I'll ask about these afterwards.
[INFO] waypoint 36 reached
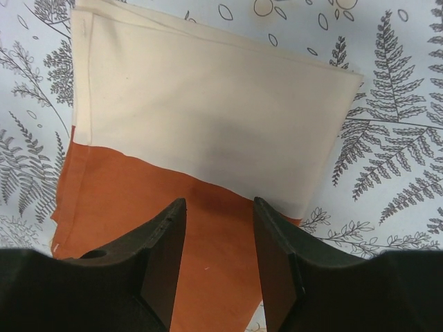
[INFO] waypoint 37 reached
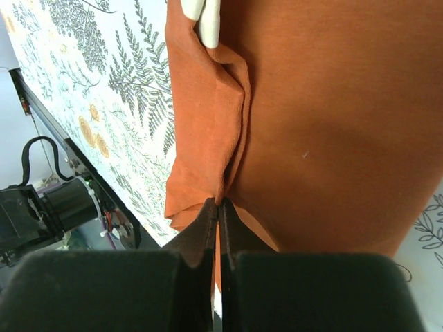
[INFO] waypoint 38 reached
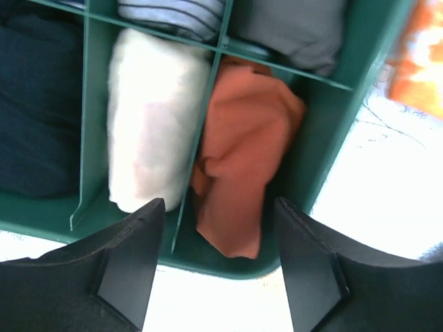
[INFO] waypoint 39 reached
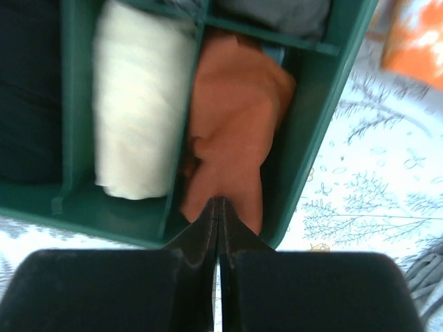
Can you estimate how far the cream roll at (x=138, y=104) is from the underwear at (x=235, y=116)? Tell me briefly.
Best guess: 2.0 inches.
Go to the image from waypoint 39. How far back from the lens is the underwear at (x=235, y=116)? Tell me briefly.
Looks like 5.6 inches.
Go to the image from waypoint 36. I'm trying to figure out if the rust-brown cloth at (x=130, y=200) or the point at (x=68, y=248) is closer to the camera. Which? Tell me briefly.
The rust-brown cloth at (x=130, y=200), by the look of it.
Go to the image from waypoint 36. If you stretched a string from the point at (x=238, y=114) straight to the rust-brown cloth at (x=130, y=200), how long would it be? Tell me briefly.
approx 3.8 inches
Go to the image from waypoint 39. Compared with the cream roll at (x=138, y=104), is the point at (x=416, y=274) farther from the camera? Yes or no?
yes
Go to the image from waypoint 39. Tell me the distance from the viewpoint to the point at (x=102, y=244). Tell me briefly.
10.2 inches, roughly.
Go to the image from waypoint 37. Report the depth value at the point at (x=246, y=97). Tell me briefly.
It's 4.6 inches away.
